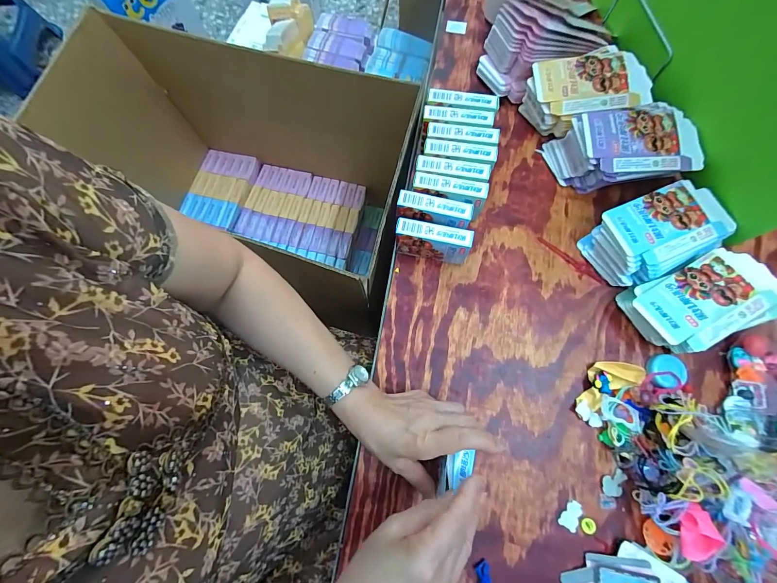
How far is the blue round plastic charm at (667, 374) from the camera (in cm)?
43.1
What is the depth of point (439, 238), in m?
0.433
